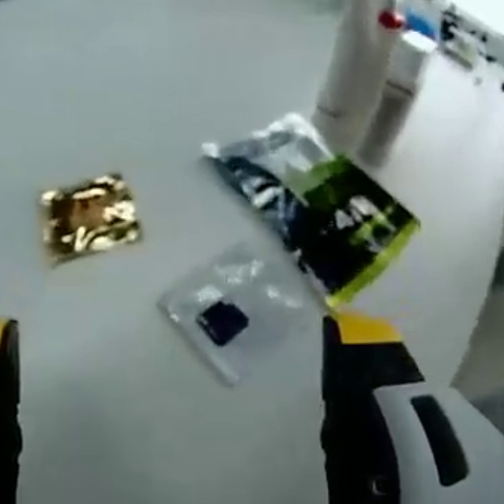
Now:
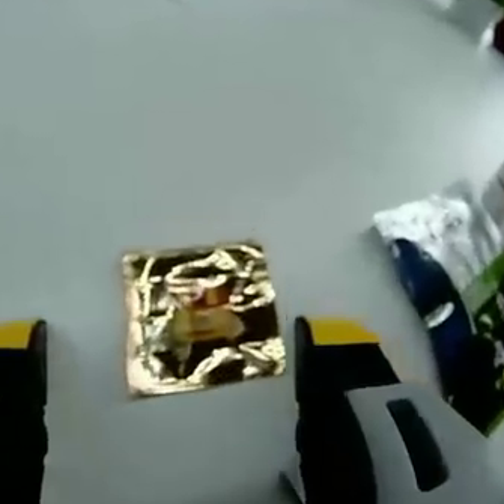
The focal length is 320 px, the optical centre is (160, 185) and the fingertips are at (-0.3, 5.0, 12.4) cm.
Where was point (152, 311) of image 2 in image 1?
[58, 218]
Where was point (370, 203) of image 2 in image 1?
[207, 141]
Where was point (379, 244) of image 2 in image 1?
[215, 162]
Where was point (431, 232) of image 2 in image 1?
[254, 150]
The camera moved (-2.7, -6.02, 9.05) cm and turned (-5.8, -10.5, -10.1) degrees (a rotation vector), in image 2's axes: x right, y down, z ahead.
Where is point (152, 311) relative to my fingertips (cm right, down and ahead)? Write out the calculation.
Same point in image 1: (58, 218)
Lens distortion: small
Corrected for the turn = (58, 218) rotated by (5.8, 10.5, 10.1) degrees = (118, 172)
Disparity in y = 172 − 311 = -139 px
Pixels from centre = 172 − 185 = -13 px
Depth = (focal length × move down − pixels from centre × move ahead) / disparity = (320 × (-6.02) − (-13) × 9.05) / (-139) = (-1926.4 − (-117.65)) / (-139) = -1808.75 / (-139) = 13.0 cm
Right of the camera ≈ -0.4 cm
Down from the camera ≈ 5.4 cm
From the fingertips = (right, down, depth) − fingertips = (-0.4, 5.4, 13.0) − (-0.3, 5.0, 12.4) = (-0.1, 0.4, 0.6) cm
Between the fingers? maybe
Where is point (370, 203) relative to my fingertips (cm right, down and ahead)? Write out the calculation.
Same point in image 1: (207, 141)
Lens distortion: too large to triangulate
Depth by eye ≈ 15.5 cm
Right of the camera ≈ 12.1 cm
Down from the camera ≈ 1.1 cm
From the fingertips = (right, down, depth) − fingertips = (12.1, 1.1, 15.5) − (-0.3, 5.0, 12.4) = (12.4, -3.9, 3.1) cm
Between the fingers? no
